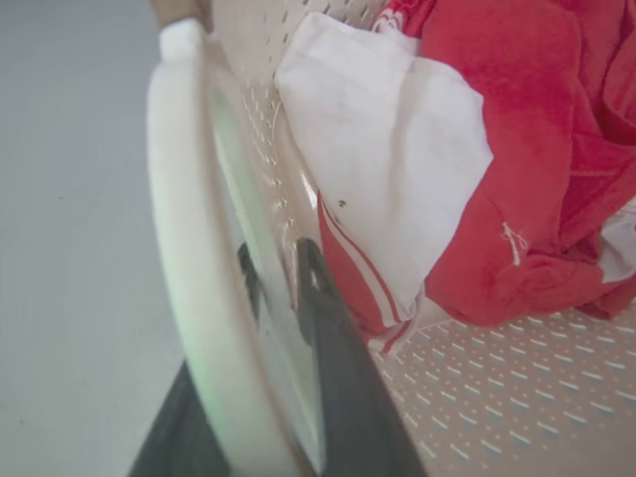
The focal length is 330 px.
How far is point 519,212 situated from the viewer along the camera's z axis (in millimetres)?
178

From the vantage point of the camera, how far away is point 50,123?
21.7 cm

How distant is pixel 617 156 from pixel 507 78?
76 mm

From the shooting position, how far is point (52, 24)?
8.22 inches

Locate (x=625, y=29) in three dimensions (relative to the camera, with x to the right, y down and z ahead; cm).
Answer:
(16.9, -11.5, 17.7)

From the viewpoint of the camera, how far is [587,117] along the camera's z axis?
0.581 ft

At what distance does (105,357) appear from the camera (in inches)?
9.36

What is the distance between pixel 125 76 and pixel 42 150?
3.32 inches

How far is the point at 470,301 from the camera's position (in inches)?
7.87

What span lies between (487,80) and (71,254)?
0.30 m

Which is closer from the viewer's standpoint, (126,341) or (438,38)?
(438,38)

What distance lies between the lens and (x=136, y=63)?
21.7 cm

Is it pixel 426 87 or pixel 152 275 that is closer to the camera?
pixel 426 87

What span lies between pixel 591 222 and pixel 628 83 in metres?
0.08

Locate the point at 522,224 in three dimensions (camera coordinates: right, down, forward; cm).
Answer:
(10.8, -0.7, 17.9)

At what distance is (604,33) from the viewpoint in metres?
0.18

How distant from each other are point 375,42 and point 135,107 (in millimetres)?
170

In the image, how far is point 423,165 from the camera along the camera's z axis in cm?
17.8

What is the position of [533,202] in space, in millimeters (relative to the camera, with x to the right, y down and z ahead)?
(114, -19, 179)

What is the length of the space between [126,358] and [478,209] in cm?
26.2
